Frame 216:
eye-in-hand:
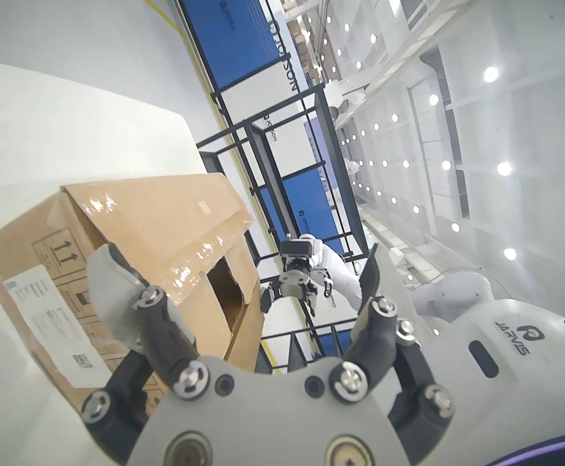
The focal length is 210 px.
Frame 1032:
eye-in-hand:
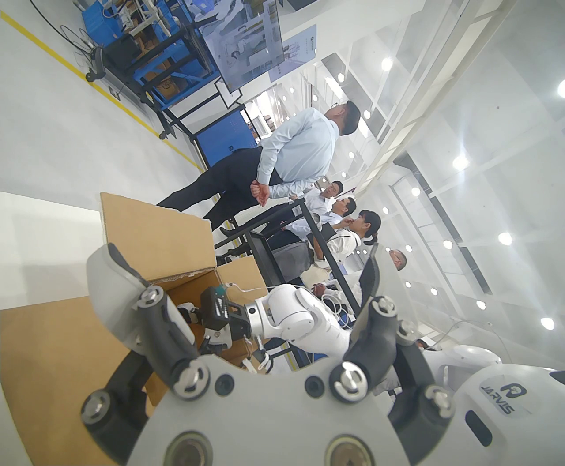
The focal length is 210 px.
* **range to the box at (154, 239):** 316 mm
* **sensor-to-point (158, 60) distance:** 2267 mm
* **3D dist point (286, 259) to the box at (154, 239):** 1211 mm
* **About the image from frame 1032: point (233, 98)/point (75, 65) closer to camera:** Point (75, 65)
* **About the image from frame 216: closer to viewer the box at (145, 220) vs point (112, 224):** Point (112, 224)
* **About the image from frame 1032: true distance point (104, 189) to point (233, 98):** 2305 mm
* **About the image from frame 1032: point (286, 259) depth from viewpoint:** 1483 mm
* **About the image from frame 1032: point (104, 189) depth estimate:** 1334 mm
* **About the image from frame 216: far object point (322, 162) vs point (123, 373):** Point (322, 162)
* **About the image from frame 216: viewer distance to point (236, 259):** 367 mm
